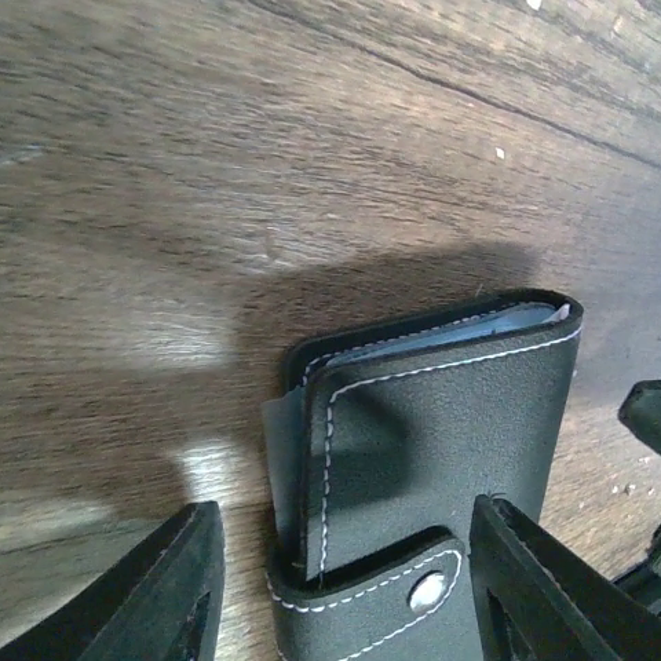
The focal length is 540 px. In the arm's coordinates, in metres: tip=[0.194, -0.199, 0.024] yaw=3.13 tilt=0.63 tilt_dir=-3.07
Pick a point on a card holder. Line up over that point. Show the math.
Card holder: pixel (411, 416)
Where the gripper would land: (341, 526)
Error right in the image ≈ 0.015 m
Error up in the image ≈ 0.018 m
Image right, in the arm's axes = (cos(yaw), sin(yaw)) = (cos(3.13), sin(3.13)) = (-1.000, 0.012)
Image up, in the arm's axes = (-sin(yaw), cos(yaw)) = (-0.012, -1.000)
Move = error right × image right + error up × image up = 0.015 × (-1.000, 0.012) + 0.018 × (-0.012, -1.000) = (-0.015, -0.018) m
New position = tip + move = (0.194, -0.199) + (-0.015, -0.018) = (0.179, -0.217) m
Length of the move = √((-0.015)² + (-0.018)²) = 0.023 m
Lined up already (within 0.02 m)? 0.023 ≥ 0.02, so no
